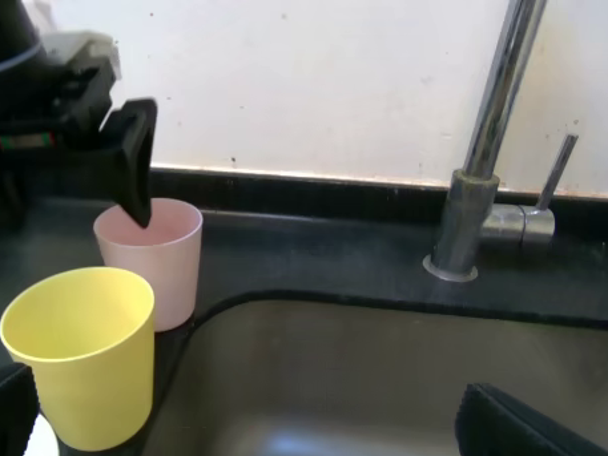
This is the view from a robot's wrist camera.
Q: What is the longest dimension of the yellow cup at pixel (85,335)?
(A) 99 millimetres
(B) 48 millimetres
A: A
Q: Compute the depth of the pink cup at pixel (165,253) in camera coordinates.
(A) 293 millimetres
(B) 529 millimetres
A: A
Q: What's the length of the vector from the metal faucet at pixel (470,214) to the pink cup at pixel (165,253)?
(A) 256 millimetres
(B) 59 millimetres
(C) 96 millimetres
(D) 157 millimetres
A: A
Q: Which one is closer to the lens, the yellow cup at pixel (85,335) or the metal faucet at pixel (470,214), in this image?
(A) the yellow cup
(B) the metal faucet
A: A
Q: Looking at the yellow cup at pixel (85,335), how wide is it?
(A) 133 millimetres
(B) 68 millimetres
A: B
